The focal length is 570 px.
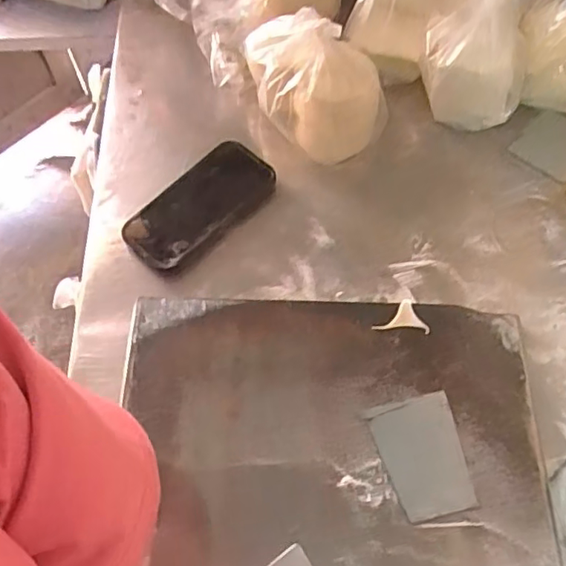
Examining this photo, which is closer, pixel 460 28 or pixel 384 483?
pixel 384 483

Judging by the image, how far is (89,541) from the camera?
0.265m

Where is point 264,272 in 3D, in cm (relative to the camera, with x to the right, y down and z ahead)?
(-2.0, -1.0, 59.6)

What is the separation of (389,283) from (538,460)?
0.210m

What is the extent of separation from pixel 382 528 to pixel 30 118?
1.576 meters

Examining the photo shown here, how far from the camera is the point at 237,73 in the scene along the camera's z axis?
705 mm

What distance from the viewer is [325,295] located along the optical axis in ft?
1.907

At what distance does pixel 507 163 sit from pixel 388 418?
0.346 m

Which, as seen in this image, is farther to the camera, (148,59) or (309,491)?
(148,59)

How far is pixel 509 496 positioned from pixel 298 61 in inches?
18.33

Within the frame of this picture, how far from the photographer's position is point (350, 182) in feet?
2.174

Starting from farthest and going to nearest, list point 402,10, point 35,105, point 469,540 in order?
1. point 35,105
2. point 402,10
3. point 469,540

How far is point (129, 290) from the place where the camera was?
0.589 meters

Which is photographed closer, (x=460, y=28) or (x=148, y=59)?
(x=460, y=28)

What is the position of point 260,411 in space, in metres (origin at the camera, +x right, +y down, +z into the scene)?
(-0.020, 0.114, 0.500)

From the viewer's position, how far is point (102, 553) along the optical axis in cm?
27.1

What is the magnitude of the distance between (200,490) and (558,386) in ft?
1.116

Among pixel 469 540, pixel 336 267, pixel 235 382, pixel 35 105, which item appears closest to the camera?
pixel 469 540

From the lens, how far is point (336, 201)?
2.133 ft

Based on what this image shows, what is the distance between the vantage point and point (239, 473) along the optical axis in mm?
472

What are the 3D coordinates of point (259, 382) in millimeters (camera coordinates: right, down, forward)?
(-21, 91, 512)

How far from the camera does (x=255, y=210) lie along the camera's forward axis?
0.636 m

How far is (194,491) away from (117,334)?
179 millimetres
